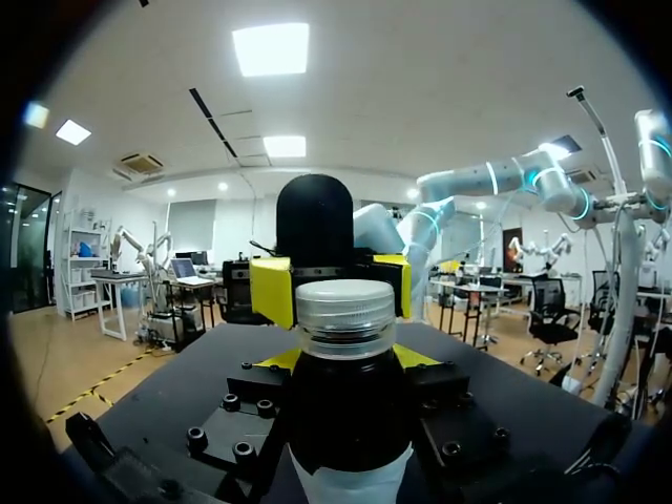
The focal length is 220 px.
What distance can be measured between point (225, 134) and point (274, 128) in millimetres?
630

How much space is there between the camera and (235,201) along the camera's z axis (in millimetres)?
4093

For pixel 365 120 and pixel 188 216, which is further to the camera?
pixel 188 216

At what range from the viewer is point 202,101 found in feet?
4.554

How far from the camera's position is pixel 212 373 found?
1.055 feet

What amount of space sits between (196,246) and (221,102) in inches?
131.46

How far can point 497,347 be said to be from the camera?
217.0cm

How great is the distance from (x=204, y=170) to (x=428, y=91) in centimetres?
338.0

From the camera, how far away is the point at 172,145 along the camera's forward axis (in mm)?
1981

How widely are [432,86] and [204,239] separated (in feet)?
15.150

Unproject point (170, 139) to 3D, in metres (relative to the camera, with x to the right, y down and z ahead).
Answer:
(-2.147, -1.501, 1.831)

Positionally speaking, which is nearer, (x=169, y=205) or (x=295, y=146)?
(x=295, y=146)

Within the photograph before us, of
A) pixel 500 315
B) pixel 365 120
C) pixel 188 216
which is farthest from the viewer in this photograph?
pixel 188 216

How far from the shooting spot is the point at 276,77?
1318 mm

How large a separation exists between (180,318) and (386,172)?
352.7cm

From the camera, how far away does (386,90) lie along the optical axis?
154.1 centimetres

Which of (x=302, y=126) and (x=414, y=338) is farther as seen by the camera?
(x=302, y=126)

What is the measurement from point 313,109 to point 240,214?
2916 millimetres

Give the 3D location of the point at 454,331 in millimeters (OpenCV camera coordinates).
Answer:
(1618, 1047, 2846)

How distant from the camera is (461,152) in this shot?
2.483 m

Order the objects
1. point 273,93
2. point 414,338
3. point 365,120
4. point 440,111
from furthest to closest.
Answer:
point 365,120 > point 440,111 > point 273,93 > point 414,338

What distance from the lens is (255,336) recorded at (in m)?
0.552

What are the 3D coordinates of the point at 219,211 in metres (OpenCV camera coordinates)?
(-2.554, -0.996, 4.042)
